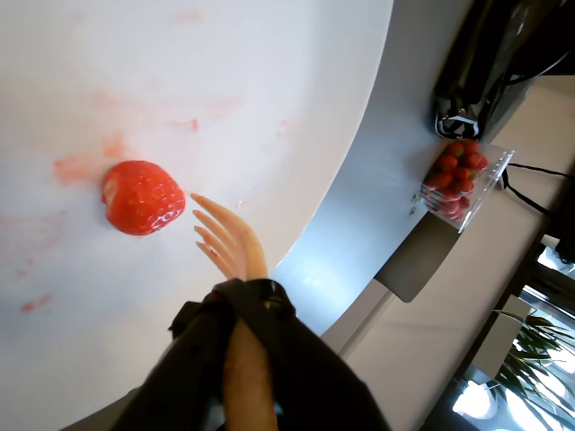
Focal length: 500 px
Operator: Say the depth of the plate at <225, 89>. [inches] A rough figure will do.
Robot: It's 8 inches away.
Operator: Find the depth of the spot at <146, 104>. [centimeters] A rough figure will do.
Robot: About 16 centimeters from the camera.
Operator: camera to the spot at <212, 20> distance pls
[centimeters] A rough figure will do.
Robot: That's 16 centimeters.
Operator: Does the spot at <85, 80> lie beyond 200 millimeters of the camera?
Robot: No.
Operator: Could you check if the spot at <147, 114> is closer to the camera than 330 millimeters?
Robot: Yes.
